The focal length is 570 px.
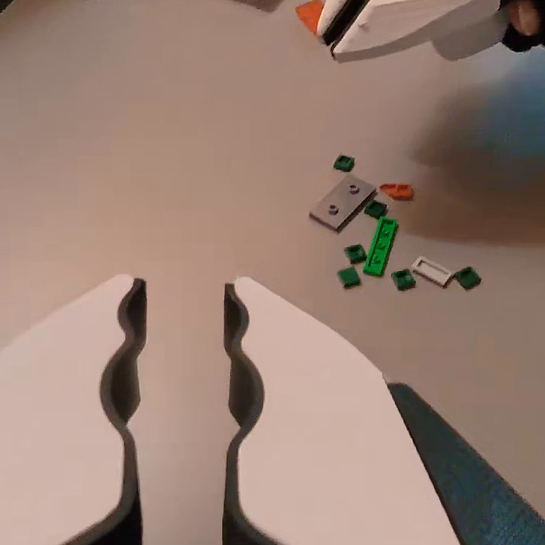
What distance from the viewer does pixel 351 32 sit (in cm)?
22.4

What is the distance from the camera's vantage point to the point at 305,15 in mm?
375

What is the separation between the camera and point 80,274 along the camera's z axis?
0.269 metres

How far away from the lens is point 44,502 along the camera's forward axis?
66 millimetres

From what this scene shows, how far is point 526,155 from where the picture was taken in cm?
30.6

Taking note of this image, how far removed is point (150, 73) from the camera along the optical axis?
0.354 m

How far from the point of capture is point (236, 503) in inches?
2.79

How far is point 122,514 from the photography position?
0.219 ft

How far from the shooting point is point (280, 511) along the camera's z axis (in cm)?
7.1
